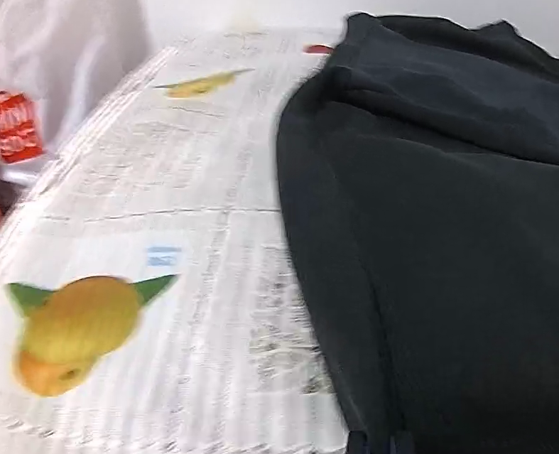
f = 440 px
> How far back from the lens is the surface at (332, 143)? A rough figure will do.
It's 0.24 m away.
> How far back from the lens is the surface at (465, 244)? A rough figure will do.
It's 0.17 m away.
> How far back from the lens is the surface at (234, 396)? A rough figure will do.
It's 0.13 m away.
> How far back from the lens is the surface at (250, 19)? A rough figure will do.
It's 0.51 m away.
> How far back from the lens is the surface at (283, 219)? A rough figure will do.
It's 0.19 m away.
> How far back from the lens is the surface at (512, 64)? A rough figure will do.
It's 0.42 m away.
